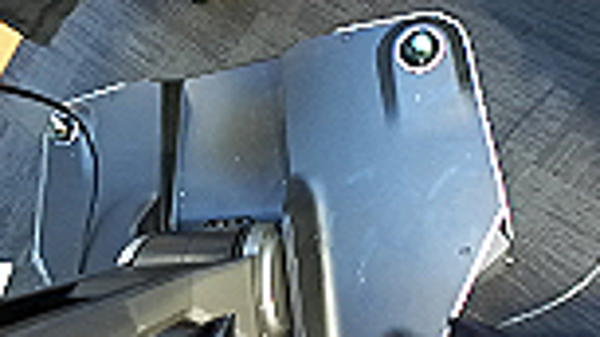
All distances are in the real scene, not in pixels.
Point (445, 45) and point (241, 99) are 0.29m apart.
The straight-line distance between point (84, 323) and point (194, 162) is 0.37m.
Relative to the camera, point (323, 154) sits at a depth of 0.43m.
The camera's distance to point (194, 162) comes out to 0.52m.
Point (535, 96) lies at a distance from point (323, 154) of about 0.44m.
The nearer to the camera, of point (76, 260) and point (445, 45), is point (445, 45).
